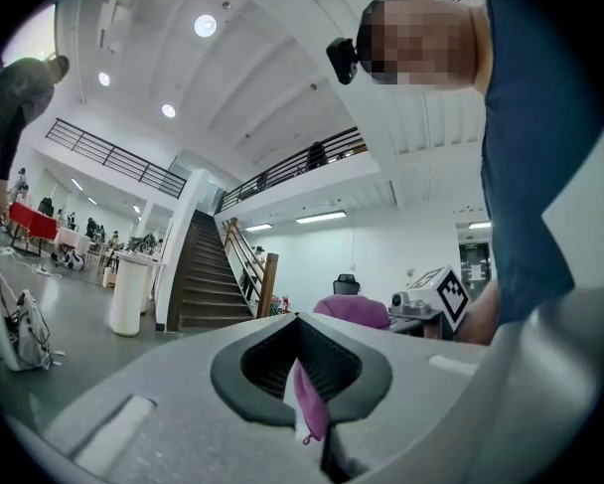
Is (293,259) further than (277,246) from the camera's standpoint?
No

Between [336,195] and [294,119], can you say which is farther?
[294,119]

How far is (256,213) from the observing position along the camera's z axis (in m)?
3.729

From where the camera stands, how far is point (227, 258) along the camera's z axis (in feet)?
11.523

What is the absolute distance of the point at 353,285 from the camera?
2.742 m

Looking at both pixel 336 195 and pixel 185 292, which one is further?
pixel 336 195

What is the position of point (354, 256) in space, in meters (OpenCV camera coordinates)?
(1.070, 0.307, 2.973)

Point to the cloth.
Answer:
[352, 311]

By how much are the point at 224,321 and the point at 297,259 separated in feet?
7.527

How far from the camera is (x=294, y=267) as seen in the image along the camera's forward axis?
3815 millimetres

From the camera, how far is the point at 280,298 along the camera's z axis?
382.7 centimetres

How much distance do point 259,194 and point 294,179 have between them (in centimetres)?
110.6

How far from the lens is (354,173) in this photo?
6.565ft

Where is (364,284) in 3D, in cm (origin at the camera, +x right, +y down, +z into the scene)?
(118.8, 82.0, 269.4)

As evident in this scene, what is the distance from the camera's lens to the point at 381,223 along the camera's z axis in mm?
2787

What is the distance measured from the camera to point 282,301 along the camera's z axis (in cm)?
369.0

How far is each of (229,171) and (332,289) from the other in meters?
5.992

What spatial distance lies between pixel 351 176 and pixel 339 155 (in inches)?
38.65
